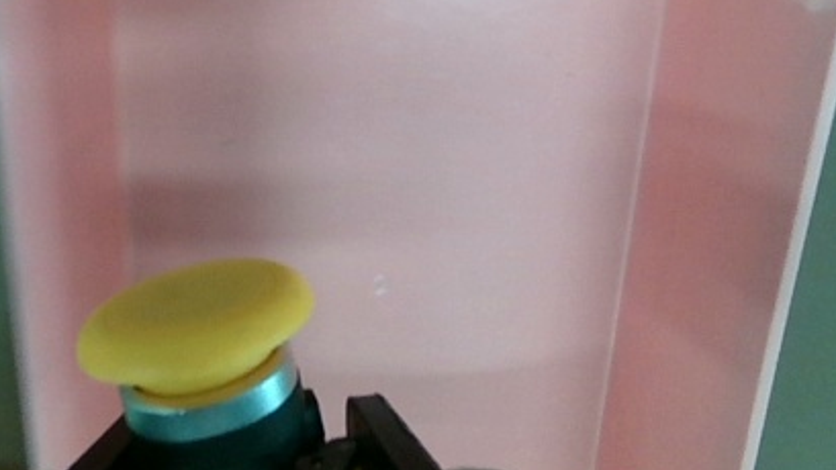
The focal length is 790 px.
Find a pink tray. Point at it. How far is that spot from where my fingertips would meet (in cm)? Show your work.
Where the fingertips would meet: pixel (261, 426), depth ≈ 16.4 cm
Pink tray: pixel (528, 133), depth ≈ 32.7 cm
Forward = object depth − fingertip depth = 32.7 − 16.4 = 16.3 cm
Right of the fingertips ≈ 9.9 cm
Down from the fingertips ≈ -6.2 cm
Distance = √(forward² + right² + down²) = √(16.3² + 9.9² + (-6.2)²) = 20.1 cm
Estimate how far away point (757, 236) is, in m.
0.25
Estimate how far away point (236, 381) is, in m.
0.13
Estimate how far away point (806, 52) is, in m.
0.23
